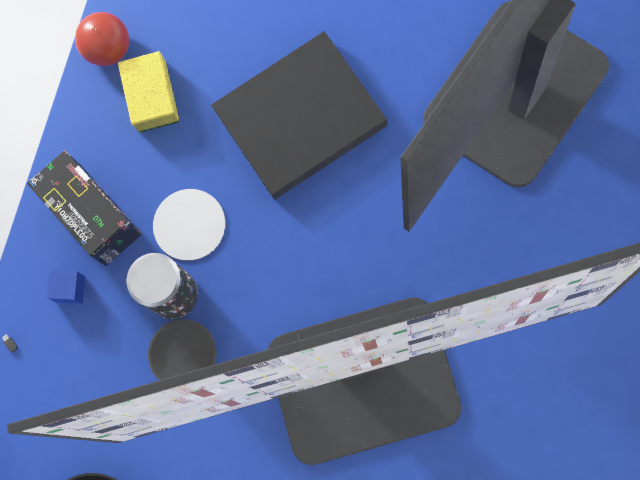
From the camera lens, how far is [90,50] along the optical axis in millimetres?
1480

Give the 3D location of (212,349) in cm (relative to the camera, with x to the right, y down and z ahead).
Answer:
(-13.8, 14.1, 143.0)

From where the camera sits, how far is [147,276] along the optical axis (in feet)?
4.41

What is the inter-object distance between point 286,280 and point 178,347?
0.540 feet

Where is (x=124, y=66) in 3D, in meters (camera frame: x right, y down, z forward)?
(-0.261, -0.232, 1.490)

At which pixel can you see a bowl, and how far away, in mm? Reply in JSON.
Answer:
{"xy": [181, 349], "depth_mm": 1442}

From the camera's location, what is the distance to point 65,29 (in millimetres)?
2373

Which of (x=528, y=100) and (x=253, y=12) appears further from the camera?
(x=253, y=12)

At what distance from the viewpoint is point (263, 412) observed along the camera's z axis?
4.663 feet

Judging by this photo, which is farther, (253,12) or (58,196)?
(253,12)

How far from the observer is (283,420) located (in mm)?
1417

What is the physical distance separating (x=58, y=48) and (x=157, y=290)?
118.4 cm

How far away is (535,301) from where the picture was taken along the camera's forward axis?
105.6 cm

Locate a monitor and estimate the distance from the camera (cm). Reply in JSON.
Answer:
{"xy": [346, 353], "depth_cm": 104.4}

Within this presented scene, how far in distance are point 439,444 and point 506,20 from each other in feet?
1.90

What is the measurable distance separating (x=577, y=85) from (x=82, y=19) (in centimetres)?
68.3

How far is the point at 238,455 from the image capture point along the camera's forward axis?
1413 mm

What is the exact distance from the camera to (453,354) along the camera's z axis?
4.646ft
